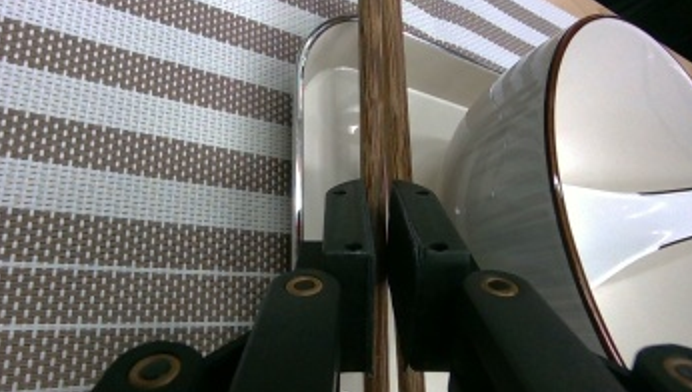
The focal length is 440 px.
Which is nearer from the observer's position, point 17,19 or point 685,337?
point 17,19

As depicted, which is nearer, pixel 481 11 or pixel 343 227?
pixel 343 227

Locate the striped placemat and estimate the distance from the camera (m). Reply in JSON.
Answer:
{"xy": [93, 145], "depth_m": 0.101}

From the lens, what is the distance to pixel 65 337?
89mm

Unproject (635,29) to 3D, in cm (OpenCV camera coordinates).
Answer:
(8.1, -4.7, 12.3)

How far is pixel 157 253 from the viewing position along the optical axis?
0.103 m

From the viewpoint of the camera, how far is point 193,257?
0.107 meters

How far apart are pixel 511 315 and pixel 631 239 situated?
0.325ft

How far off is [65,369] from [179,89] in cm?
7.2

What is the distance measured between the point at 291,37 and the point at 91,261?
0.090 m

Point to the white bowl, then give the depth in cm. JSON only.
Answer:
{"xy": [633, 145], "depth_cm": 15.2}

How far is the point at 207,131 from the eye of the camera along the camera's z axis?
11.8 cm

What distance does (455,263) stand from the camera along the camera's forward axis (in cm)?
7.4

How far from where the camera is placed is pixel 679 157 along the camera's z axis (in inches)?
5.85

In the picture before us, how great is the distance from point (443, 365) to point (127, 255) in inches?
2.90

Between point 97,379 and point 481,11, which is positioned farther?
point 481,11

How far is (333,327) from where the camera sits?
6.0 centimetres

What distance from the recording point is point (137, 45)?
4.46 inches

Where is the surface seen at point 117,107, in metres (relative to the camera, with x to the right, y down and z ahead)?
(-0.057, -0.022, 0.107)
